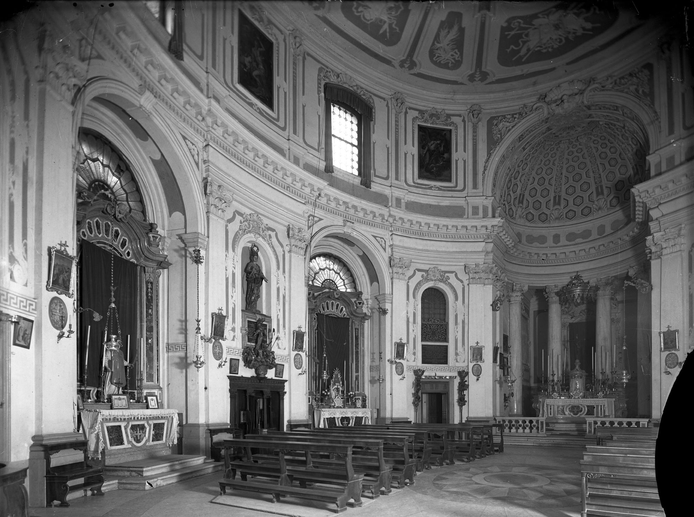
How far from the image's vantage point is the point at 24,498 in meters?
6.08

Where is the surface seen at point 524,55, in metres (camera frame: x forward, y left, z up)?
(21.84, -6.40, 7.31)

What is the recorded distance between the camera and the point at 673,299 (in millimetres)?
17500

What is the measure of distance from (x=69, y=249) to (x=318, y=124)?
11580mm

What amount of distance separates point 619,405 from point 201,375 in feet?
50.5

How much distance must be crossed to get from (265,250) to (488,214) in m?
9.88

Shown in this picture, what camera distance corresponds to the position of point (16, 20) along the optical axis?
21.1ft

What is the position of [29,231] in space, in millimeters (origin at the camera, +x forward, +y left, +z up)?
(8359, 4369, 375)

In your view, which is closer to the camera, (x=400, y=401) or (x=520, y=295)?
(x=400, y=401)

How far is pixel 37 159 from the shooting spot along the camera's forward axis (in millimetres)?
8656

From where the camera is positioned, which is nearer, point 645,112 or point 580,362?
point 645,112

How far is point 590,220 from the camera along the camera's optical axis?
80.6 ft

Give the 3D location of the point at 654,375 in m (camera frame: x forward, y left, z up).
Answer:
(17.72, -8.99, -3.41)

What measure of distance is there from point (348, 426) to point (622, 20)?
15.5 meters

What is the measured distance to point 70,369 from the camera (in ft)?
29.6

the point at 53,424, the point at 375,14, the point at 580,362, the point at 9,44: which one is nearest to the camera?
the point at 9,44

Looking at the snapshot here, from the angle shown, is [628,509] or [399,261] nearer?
[628,509]

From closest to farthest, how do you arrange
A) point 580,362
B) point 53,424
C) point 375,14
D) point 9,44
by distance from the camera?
point 9,44, point 53,424, point 375,14, point 580,362

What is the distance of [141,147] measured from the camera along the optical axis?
13.3 meters

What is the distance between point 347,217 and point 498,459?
8.96 metres

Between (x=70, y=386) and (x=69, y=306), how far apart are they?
1182mm

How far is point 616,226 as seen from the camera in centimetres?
2339

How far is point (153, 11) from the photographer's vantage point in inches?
439
